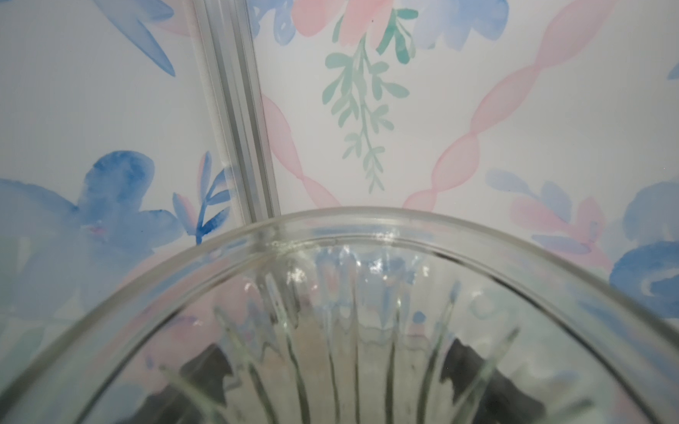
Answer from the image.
the spot at pixel (597, 148) distance to camera ... 18.1 cm
the spot at pixel (35, 63) distance to camera ... 14.8 cm
the spot at pixel (144, 193) distance to camera ... 20.9 cm
the spot at pixel (233, 228) distance to camera ... 29.7 cm
the spot at pixel (570, 68) distance to camera ... 17.2 cm
the spot at pixel (619, 181) distance to camera ... 18.3 cm
dist the spot at pixel (72, 53) to the spot at pixel (233, 228) ... 18.2 cm
distance from camera to the spot at pixel (72, 53) ... 16.1 cm
